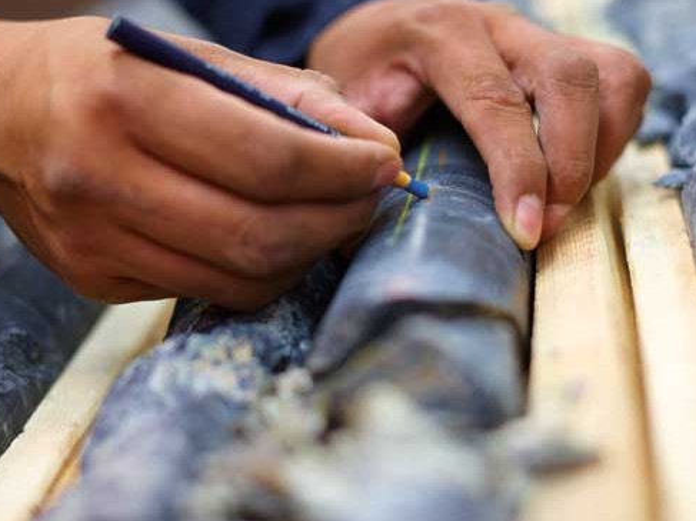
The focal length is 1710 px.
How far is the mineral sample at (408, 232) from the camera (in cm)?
45.7
